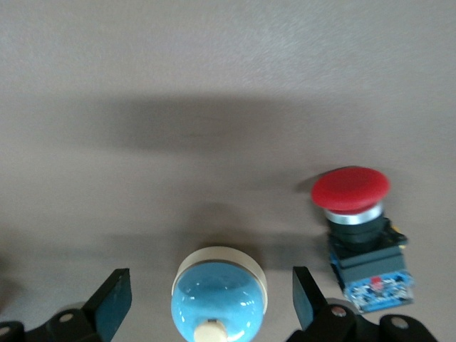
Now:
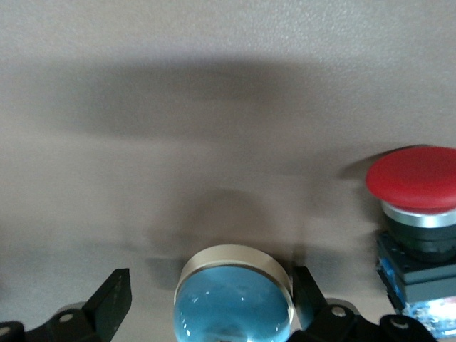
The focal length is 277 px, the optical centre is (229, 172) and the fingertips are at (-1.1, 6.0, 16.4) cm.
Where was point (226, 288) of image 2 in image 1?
[213, 279]
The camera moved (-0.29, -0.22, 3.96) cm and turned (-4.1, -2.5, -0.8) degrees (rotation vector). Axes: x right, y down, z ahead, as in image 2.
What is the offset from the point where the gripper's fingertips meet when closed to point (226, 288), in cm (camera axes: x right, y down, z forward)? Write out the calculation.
In image 1: (213, 279)
Lens distortion: small
Without the rotation = (213, 279) rotated by (4.1, 2.5, 0.8) degrees = (224, 256)
Shift in y = 256 - 288 = -32 px
Pixels from centre = 256 - 172 = 84 px
Depth = (focal length × move down - pixels from centre × move ahead) / shift = (277 × (-0.22) - 84 × 3.96) / (-32) = (-60.94 - 332.64) / (-32) = -393.58 / (-32) = 12.3 cm
Right of the camera = (x - centre x) × depth / focal length = (226 - 229) × 12.3 / 277 = -0.1 cm
Down from the camera = (y - centre y) × depth / focal length = (288 - 172) × 12.3 / 277 = 5.2 cm
Offset = (right, down, depth) - fingertips = (-0.1, 5.2, 12.3) - (-1.1, 6.0, 16.4) = (1.0, -0.8, -4.1) cm
Between the fingers? maybe
